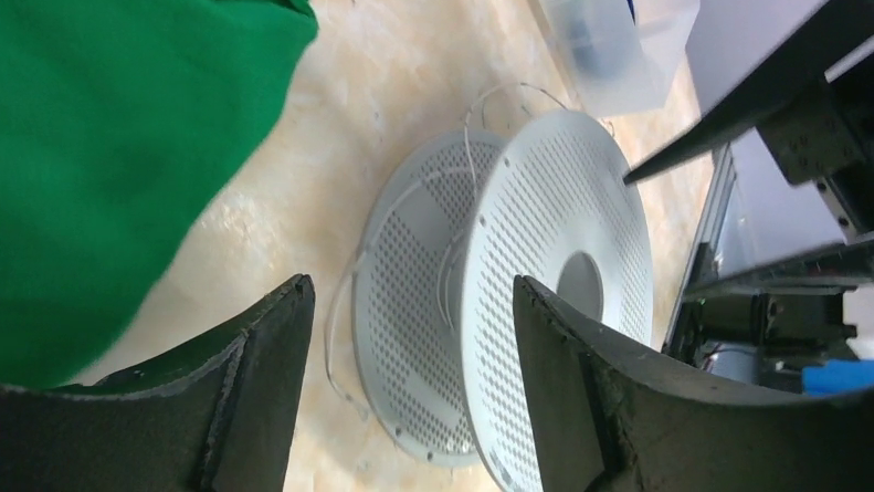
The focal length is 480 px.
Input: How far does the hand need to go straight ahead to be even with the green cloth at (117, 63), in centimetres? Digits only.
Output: 2.6
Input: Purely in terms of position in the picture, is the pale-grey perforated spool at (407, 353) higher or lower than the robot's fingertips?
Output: lower
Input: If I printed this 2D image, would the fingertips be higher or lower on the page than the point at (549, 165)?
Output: lower
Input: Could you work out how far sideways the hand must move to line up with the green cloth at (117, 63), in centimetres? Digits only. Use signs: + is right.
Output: -7.4
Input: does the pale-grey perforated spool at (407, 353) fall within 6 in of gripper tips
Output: yes
